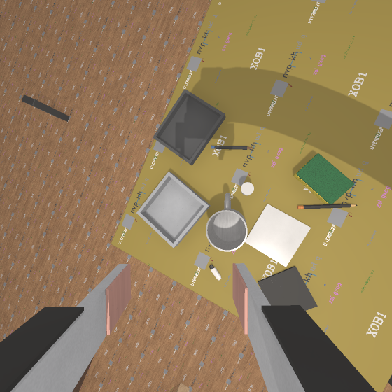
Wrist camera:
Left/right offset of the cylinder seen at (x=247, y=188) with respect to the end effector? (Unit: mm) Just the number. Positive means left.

-121

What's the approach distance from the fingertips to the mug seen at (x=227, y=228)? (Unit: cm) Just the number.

34.6

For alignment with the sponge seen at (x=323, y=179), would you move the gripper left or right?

right

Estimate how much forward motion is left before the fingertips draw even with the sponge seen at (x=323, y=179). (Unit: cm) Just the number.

28.2

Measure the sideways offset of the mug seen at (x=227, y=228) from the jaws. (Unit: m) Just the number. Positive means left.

-0.084

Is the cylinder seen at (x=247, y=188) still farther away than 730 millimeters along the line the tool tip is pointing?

No

